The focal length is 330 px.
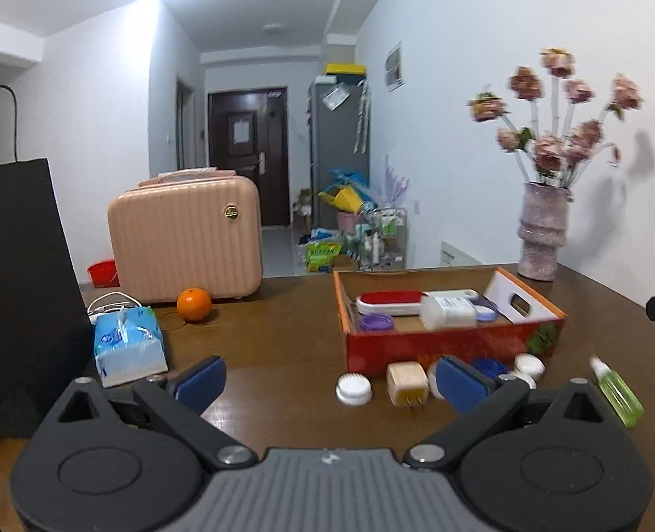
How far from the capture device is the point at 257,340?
488 mm

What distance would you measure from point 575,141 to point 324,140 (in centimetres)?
266.0

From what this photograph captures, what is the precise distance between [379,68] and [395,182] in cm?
105.2

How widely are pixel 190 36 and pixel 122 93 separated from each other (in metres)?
1.56

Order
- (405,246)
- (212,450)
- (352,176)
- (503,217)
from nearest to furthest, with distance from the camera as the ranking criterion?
(212,450) < (503,217) < (405,246) < (352,176)

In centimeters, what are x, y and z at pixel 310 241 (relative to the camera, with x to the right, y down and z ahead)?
(-16.1, -22.6, 304.1)

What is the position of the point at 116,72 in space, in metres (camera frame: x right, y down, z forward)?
(-1.782, -1.655, 2.005)

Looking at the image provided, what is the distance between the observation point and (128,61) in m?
2.00

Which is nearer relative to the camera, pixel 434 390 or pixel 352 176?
pixel 434 390

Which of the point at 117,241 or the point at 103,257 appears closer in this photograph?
the point at 117,241

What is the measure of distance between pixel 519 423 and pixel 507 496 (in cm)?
4.5

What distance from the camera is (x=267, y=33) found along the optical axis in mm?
3271

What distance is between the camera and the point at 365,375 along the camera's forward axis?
0.39 metres

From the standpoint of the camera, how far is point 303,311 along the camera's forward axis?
58.2 centimetres

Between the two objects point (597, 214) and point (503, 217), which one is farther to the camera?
point (503, 217)

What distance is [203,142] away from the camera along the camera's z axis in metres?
4.17

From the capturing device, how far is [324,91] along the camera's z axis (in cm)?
279.5

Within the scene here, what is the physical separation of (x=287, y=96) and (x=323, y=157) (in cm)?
196.7

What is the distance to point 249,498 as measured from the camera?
0.04 meters

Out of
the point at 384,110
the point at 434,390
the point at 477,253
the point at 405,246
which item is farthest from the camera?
the point at 384,110

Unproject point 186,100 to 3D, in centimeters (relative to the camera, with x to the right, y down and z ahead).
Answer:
(-174.7, -205.9, 346.5)

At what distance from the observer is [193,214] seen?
0.55 metres

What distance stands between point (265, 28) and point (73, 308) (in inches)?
156.64
